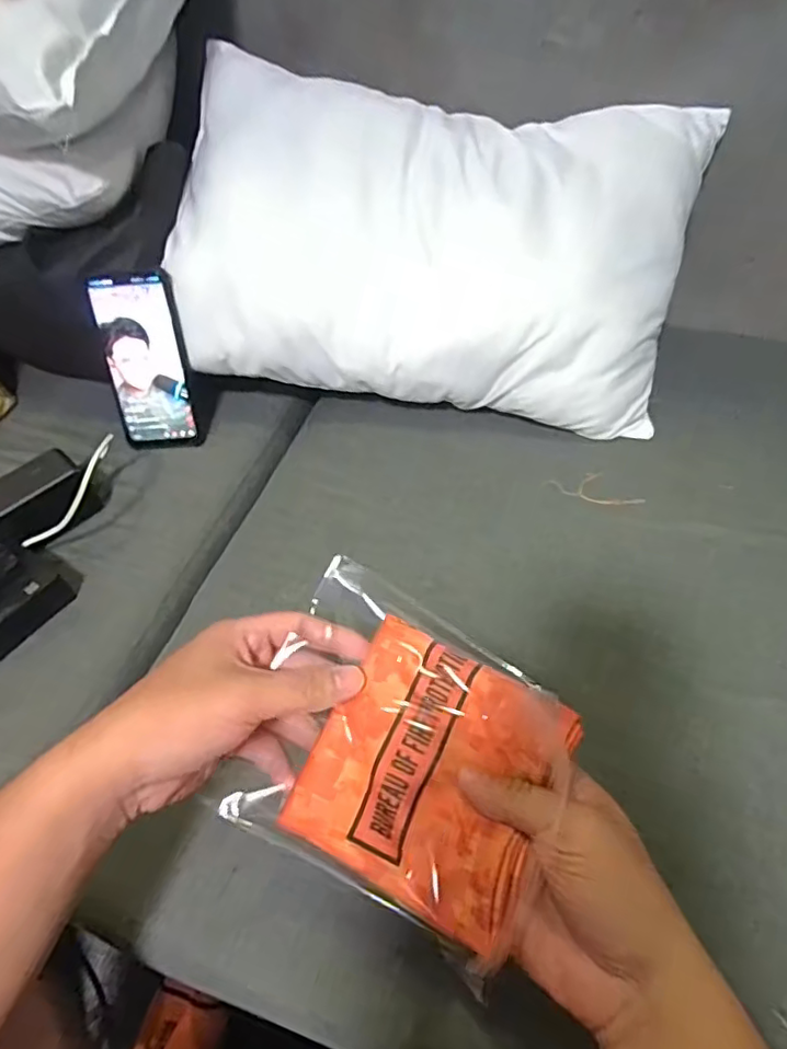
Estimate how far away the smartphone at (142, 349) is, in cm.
61.2
